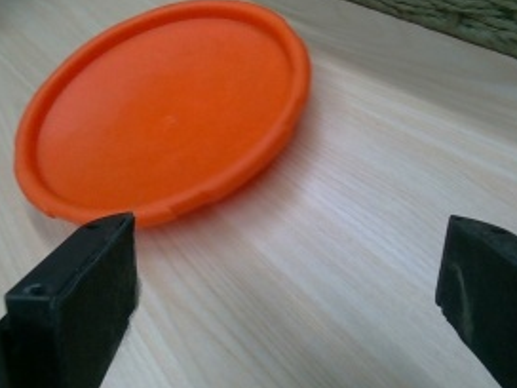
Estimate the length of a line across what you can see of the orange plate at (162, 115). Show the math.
True size ≈ 14.6 cm
Edge pixels: (17, 176), (306, 53)
Apparent size = √((306 - 17)² + (176 - 53)²) = 314 px
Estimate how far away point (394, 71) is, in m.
0.20
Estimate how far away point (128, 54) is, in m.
0.24
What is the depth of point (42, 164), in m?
0.20
